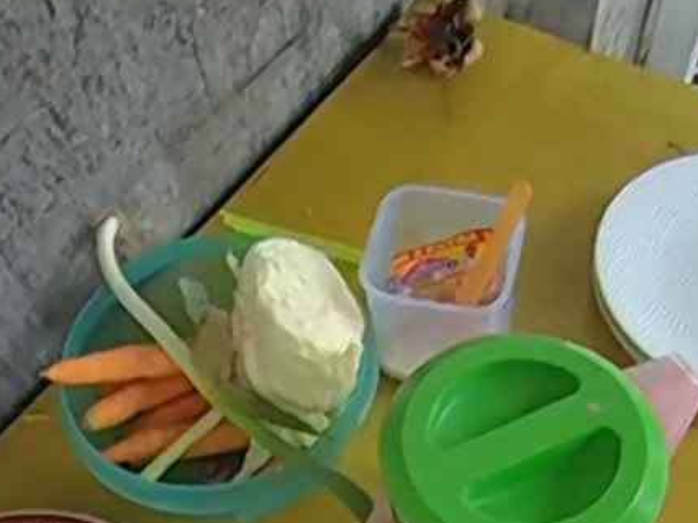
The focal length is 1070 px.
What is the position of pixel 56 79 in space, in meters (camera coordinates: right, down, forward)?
(-0.175, -0.109, 0.651)

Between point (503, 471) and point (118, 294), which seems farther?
point (118, 294)

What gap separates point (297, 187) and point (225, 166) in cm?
6.0

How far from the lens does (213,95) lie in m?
0.805

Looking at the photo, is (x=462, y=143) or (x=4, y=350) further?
(x=462, y=143)

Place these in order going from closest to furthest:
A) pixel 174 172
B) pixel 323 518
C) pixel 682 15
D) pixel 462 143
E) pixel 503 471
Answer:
pixel 503 471 → pixel 323 518 → pixel 174 172 → pixel 462 143 → pixel 682 15

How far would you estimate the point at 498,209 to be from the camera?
0.685 metres

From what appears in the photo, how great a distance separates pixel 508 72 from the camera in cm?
91.0

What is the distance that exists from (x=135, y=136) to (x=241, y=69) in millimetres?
125

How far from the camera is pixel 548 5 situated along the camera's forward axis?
1.276 m

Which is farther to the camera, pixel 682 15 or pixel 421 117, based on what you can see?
pixel 682 15

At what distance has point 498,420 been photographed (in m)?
0.538

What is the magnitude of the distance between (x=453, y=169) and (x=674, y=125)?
0.181 m

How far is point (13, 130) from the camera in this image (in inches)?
25.04

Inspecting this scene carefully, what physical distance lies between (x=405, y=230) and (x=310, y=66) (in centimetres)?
26.7

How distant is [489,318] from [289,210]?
0.809 ft

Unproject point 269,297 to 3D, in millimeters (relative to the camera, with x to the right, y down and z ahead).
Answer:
(-46, 21, 622)

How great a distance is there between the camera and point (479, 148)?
0.896 metres

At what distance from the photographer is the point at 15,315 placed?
0.706 m

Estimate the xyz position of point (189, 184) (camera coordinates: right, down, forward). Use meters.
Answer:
(-0.122, -0.059, 0.826)

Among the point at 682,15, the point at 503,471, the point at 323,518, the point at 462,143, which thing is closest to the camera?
the point at 503,471

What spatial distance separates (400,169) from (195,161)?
6.88 inches
